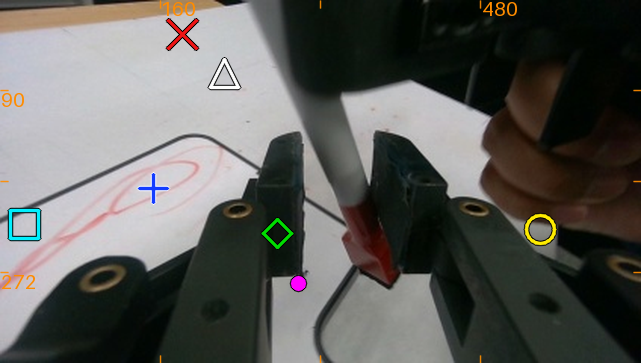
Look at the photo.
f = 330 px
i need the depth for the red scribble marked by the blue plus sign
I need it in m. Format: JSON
{"answer_m": 0.205}
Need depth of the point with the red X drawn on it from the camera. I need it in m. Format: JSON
{"answer_m": 0.391}
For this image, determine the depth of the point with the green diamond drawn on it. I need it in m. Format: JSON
{"answer_m": 0.083}
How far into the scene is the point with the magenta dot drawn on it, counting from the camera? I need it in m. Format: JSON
{"answer_m": 0.181}
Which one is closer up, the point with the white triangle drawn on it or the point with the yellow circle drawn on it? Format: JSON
{"answer": "point with the yellow circle drawn on it"}
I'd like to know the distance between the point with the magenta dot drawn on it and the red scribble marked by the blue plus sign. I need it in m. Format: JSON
{"answer_m": 0.109}
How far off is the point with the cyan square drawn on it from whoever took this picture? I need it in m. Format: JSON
{"answer_m": 0.168}
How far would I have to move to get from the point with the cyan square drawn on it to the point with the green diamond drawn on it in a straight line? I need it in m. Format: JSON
{"answer_m": 0.165}
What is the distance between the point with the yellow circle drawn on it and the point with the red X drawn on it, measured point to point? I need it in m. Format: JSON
{"answer_m": 0.430}
